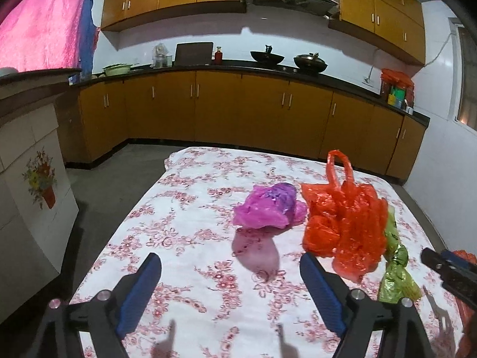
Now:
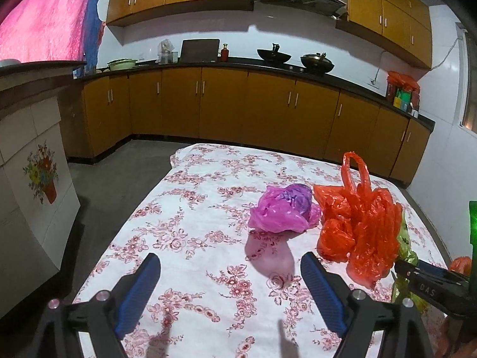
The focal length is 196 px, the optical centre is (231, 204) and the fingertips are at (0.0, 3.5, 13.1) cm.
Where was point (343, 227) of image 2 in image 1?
[329, 223]
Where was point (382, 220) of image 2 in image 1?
[366, 215]
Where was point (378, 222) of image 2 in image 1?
[362, 217]
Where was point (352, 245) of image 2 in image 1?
[336, 240]
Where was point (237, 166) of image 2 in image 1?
[227, 168]
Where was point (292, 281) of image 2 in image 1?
[277, 275]
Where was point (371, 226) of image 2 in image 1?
[356, 221]
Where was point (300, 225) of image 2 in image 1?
[279, 220]
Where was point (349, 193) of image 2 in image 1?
[333, 190]
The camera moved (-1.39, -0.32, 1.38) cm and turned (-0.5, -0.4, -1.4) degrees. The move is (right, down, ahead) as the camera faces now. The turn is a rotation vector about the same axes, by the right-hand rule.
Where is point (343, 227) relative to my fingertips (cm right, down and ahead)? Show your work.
Same point in image 1: (329, 223)
Lens distortion: too large to triangulate
Depth ~ 21.4 cm
Right of the camera ~ 14.0 cm
Down from the camera ~ 2.8 cm
Offset = (right, down, depth) - fingertips = (14.0, 2.8, 21.4) - (0.0, 3.5, 13.1) = (14.0, -0.7, 8.3) cm
Would the fingertips close on that exact spot? no
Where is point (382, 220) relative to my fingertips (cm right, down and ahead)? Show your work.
Same point in image 1: (366, 215)
Lens distortion: too large to triangulate
Depth ~ 17.1 cm
Right of the camera ~ 17.1 cm
Down from the camera ~ 1.7 cm
Offset = (right, down, depth) - fingertips = (17.1, 1.7, 17.1) - (0.0, 3.5, 13.1) = (17.1, -1.8, 4.0) cm
Would the fingertips close on that exact spot? no
